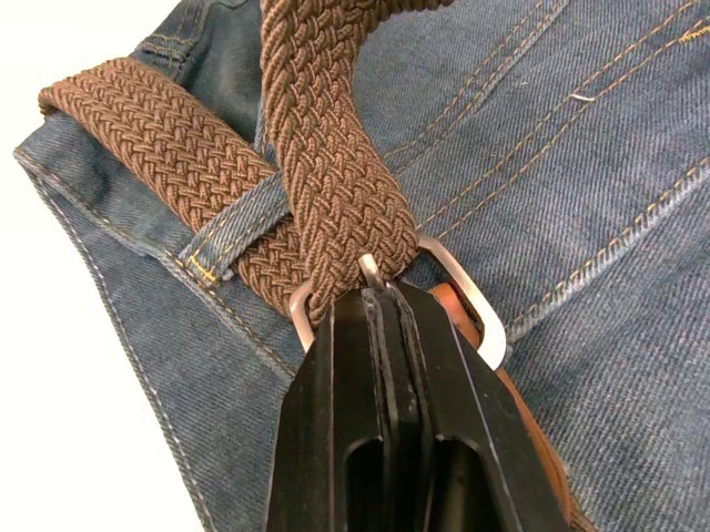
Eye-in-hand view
Give me the direct distance from the spot at pixel (185, 432) to the silver buckle at (468, 303). [centimeters] Roughly is fine. Leave out the unit.
Answer: 8
Tell me if the spot at pixel (190, 380) is farther away than the spot at pixel (611, 493). Reply YES or NO.
Answer: YES
Work out which of the silver buckle at (468, 303) and the spot at pixel (414, 318) is closer to the camera.
Answer: spot at pixel (414, 318)
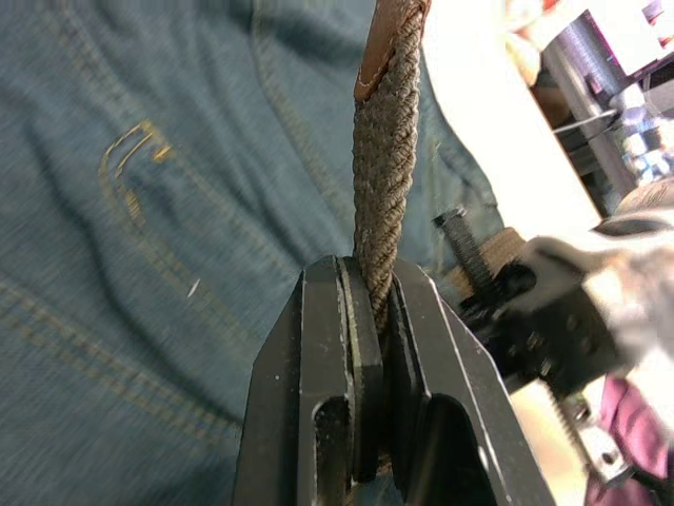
Give me the direct distance from the spot at pixel (488, 275) to the woven strap at (381, 200). [centimeters] Roughly is fine. Leave out the unit.
Answer: 15
Tell me if the spot at pixel (339, 225) is farther away than the spot at pixel (37, 51). Reply YES or NO.
Answer: YES
Work out which of the spot at pixel (488, 275) and the spot at pixel (370, 280) is closer to the camera.
Answer: spot at pixel (370, 280)
